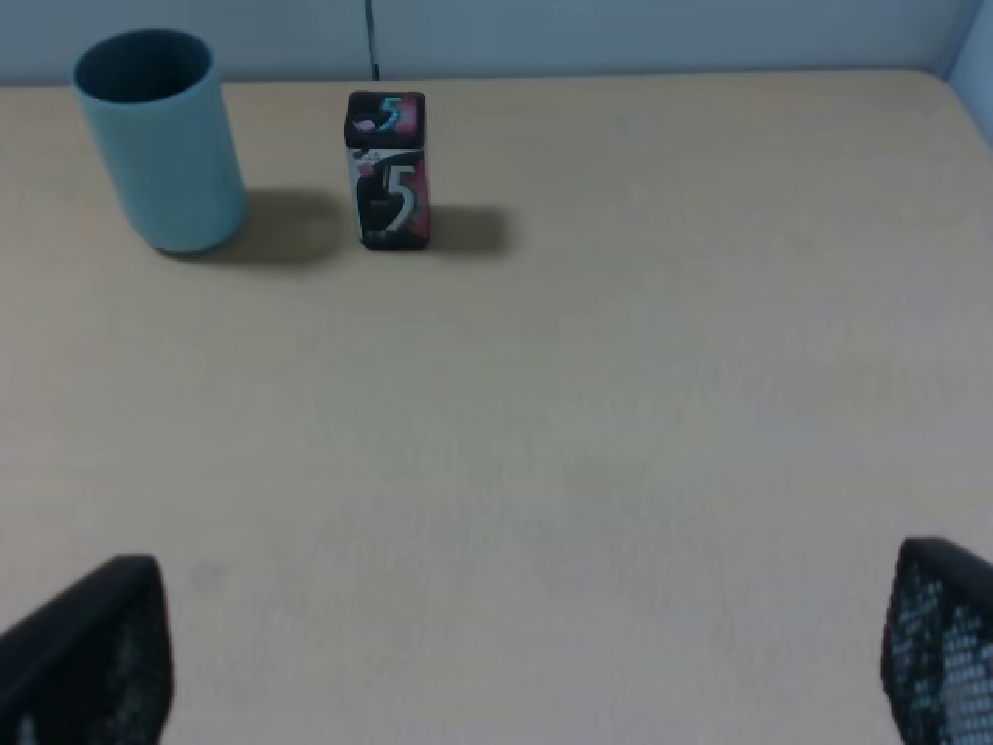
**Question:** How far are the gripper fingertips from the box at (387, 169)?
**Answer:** The box at (387, 169) lies roughly 41.7 centimetres from the fingertips.

